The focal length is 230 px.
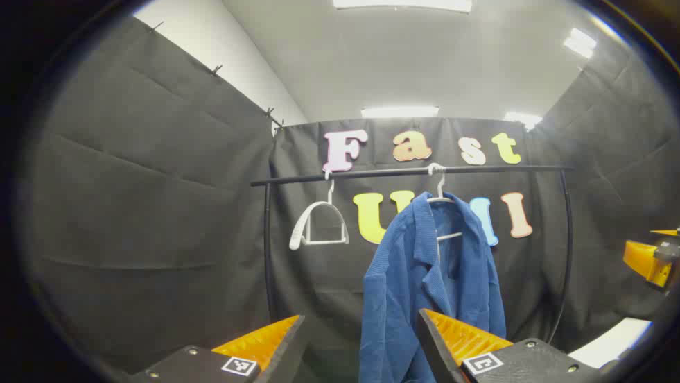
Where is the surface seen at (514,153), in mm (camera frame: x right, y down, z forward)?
(1155, -309, 1124)

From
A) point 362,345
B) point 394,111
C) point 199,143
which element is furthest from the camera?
point 394,111

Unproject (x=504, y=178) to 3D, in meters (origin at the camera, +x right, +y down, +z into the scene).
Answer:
(0.986, -0.103, 1.064)

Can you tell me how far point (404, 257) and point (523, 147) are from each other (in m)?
1.483

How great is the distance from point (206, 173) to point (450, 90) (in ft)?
9.111

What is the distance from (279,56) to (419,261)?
7.747 feet

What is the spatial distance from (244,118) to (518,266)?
1839 mm

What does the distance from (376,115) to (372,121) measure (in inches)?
69.24

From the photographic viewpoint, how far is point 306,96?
2578mm

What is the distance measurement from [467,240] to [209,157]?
3.463 feet

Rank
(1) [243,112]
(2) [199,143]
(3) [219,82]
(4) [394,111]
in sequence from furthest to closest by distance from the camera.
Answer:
1. (4) [394,111]
2. (1) [243,112]
3. (3) [219,82]
4. (2) [199,143]

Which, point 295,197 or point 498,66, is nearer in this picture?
point 295,197

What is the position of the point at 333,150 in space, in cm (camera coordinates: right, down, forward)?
(-4.4, -28.3, 131.4)

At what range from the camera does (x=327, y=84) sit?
234.5 centimetres

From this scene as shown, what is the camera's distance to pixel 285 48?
5.588 feet

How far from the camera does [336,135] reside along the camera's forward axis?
1.350 metres

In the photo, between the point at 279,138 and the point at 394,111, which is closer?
the point at 279,138

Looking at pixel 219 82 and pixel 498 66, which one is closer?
pixel 219 82

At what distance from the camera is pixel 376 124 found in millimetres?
1370

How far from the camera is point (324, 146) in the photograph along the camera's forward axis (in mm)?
1345

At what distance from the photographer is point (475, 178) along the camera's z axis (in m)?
1.104

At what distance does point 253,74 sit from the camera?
1.555 m

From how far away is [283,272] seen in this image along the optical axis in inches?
40.59
